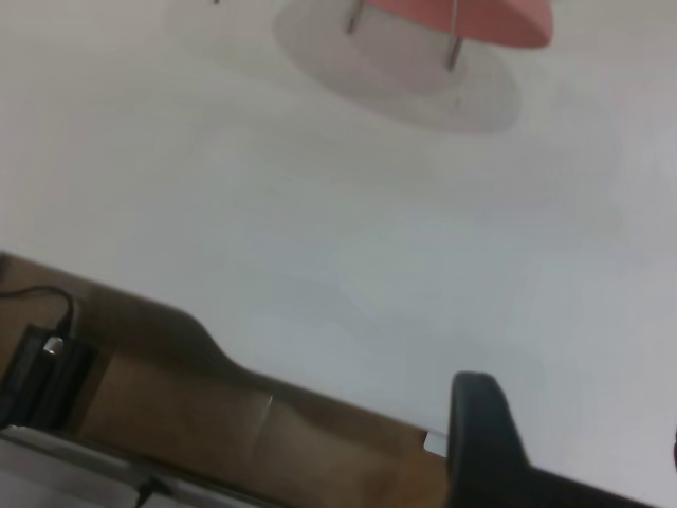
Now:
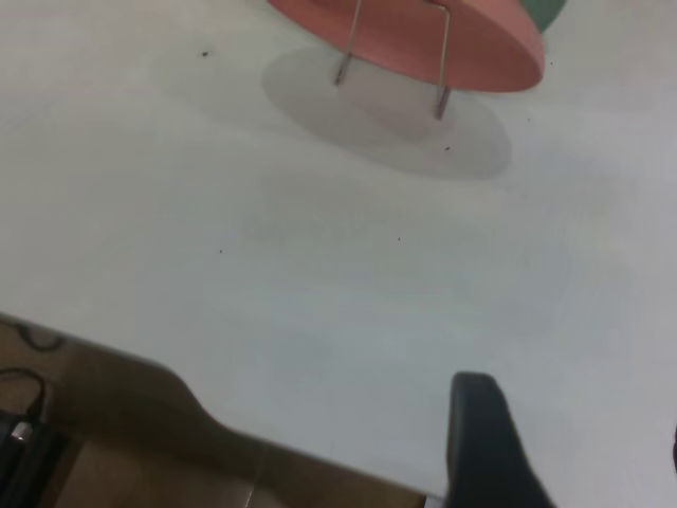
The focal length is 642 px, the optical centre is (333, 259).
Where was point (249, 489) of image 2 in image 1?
[267, 398]
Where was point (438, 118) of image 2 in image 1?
[449, 69]
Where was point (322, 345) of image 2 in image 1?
[330, 296]
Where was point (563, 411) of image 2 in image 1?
[553, 359]
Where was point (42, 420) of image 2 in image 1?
[72, 336]
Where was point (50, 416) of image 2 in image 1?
[79, 330]
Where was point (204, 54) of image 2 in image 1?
[217, 2]
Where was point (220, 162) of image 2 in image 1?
[234, 114]
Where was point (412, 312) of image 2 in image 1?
[415, 266]
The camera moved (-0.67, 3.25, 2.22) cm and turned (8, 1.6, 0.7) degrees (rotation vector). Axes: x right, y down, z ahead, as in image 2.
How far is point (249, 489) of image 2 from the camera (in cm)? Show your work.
Match in image 1: (267, 398)
Lens distortion: small
With the camera's turn undone = (267, 398) rotated by (-8, -1.6, -0.7) degrees = (248, 497)
Parallax in y = 497 - 489 = 8 px, too small to triangulate
Depth ≈ 125.9 cm
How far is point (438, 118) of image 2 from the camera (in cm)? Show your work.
Match in image 1: (449, 69)
Lens distortion: small
With the camera's turn undone = (449, 69) rotated by (-8, -1.6, -0.7) degrees = (426, 163)
Parallax in y = 163 - 118 = 45 px
Pixels from centre = 163 - 259 = -96 px
Depth = (focal length × move down - pixels from centre × move ahead) / parallax = (642 × 3.25 - (-96) × 2.22) / 45 = (2086.5 - (-213.12)) / 45 = 2299.62 / 45 = 51.1 cm
